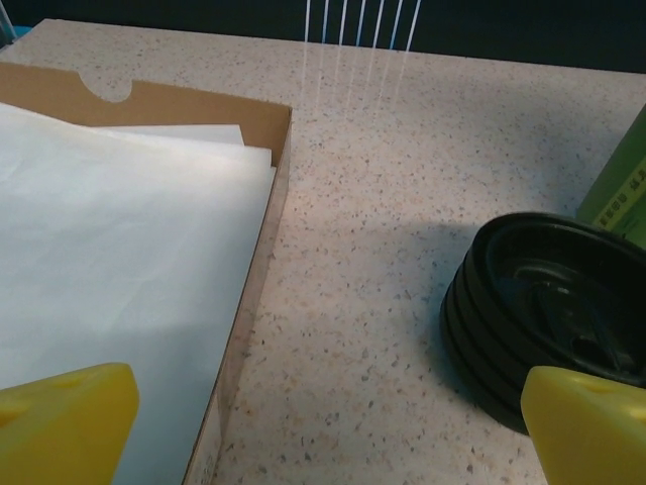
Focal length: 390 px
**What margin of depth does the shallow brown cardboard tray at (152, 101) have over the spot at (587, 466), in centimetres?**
Taking the spot at (587, 466) as the reference, the shallow brown cardboard tray at (152, 101) is farther away by 14.4 cm.

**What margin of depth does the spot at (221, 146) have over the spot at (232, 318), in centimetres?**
Taking the spot at (232, 318) as the reference, the spot at (221, 146) is farther away by 5.3 cm.

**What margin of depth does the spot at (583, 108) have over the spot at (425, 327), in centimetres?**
Taking the spot at (425, 327) as the reference, the spot at (583, 108) is farther away by 18.1 cm.

